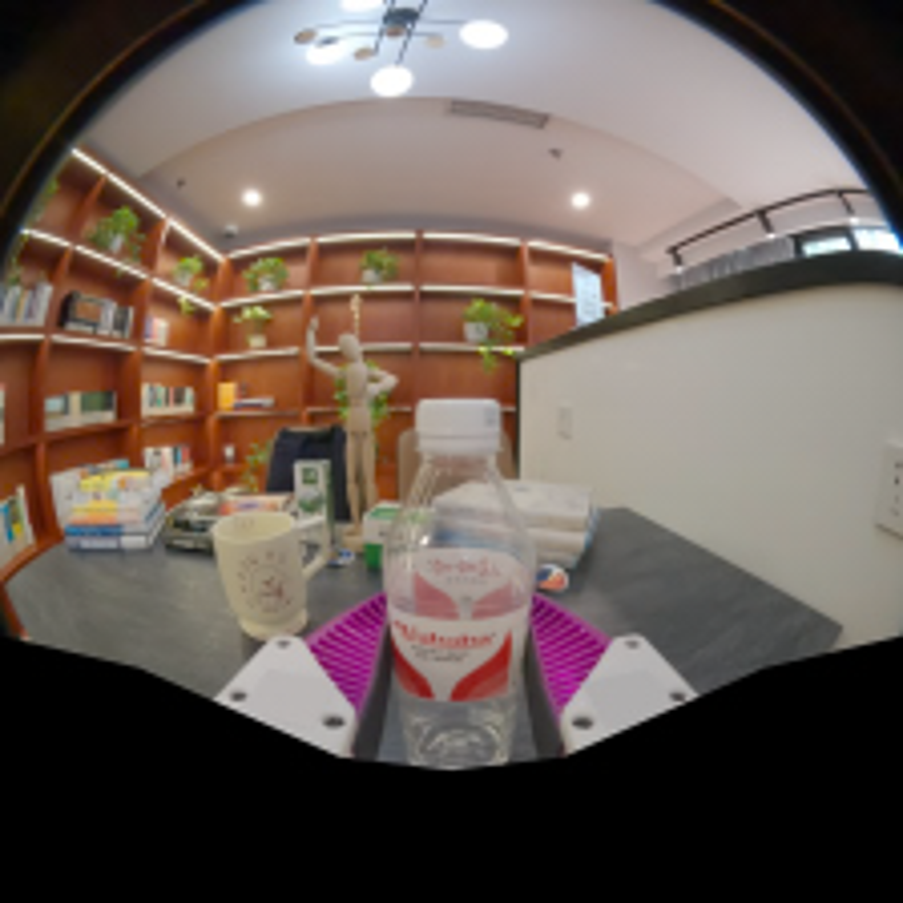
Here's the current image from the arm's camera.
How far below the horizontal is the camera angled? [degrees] 8
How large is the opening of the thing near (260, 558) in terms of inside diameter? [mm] 84
